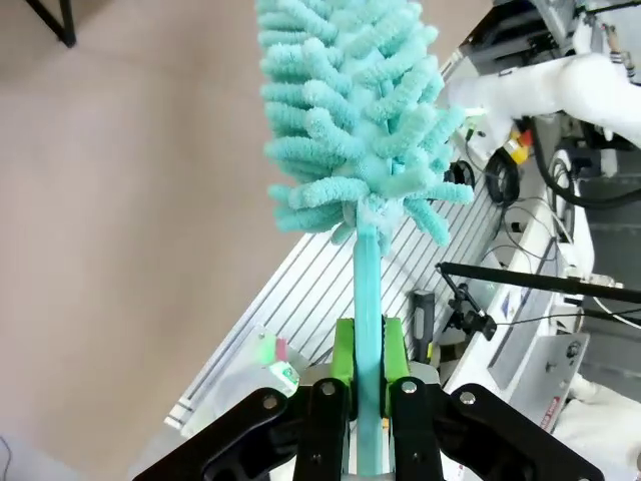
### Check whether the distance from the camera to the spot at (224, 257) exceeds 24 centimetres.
Yep.

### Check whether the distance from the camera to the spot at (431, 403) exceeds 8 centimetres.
Yep.

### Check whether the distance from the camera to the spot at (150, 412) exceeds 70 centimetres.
Nope.

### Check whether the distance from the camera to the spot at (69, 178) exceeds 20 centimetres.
Yep.

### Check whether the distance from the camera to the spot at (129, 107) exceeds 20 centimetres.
Yep.

